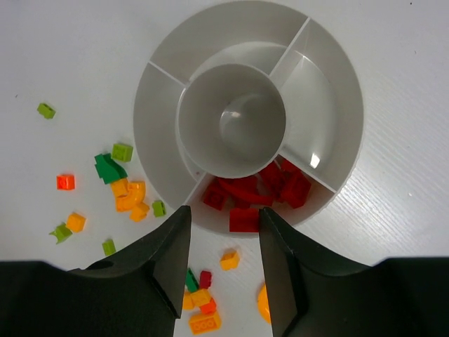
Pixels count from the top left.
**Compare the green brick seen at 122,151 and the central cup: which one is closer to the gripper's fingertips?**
central cup

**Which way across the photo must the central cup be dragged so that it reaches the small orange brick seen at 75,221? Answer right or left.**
left

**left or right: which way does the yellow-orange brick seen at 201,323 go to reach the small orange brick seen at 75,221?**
left

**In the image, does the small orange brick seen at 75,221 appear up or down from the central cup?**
down

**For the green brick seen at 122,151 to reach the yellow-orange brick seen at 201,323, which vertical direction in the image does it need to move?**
down

